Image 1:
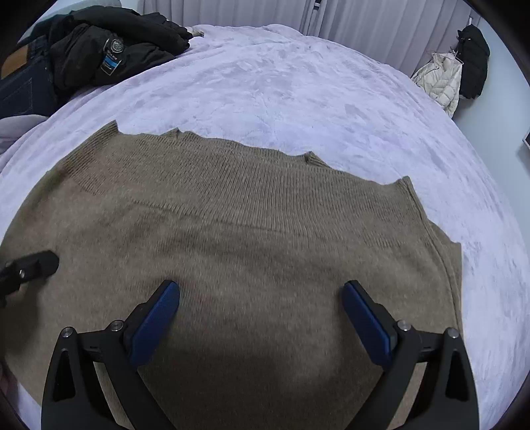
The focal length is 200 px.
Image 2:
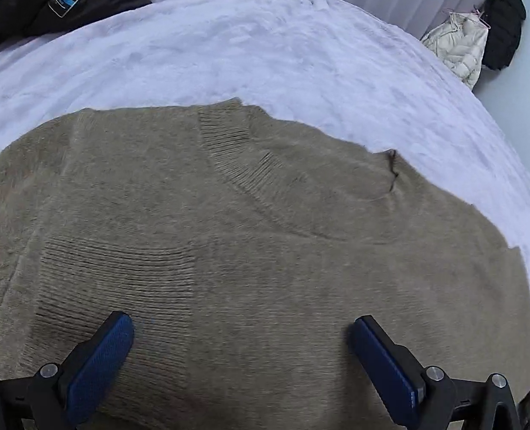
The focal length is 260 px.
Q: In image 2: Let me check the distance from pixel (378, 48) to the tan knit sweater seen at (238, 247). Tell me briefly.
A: That's roughly 56.8 centimeters.
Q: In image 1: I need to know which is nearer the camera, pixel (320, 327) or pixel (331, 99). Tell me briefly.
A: Looks like pixel (320, 327).
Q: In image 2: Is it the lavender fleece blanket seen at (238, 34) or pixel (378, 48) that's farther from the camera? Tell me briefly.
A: Pixel (378, 48) sits farther back.
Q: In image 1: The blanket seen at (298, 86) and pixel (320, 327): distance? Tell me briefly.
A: About 33.0 centimeters.
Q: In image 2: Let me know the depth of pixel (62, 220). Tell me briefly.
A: It's about 9.3 centimeters away.
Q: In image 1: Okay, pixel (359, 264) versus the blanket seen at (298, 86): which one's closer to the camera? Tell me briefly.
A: Pixel (359, 264).
